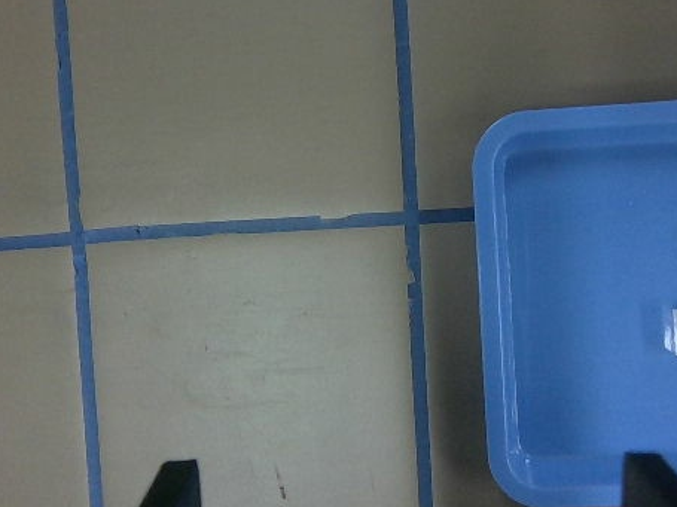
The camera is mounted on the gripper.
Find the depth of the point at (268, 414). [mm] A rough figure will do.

The camera is separated from the point at (268, 414) by 505mm.

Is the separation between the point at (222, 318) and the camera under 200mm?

nope

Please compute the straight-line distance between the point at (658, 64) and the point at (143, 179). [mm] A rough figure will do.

Between the point at (658, 64) and the point at (143, 179), the distance is 369mm.

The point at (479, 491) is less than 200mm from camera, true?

nope

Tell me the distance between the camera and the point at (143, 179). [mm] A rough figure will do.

The estimated depth of the point at (143, 179) from the camera is 498mm.

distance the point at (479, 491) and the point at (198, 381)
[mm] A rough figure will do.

The point at (479, 491) and the point at (198, 381) are 216mm apart.

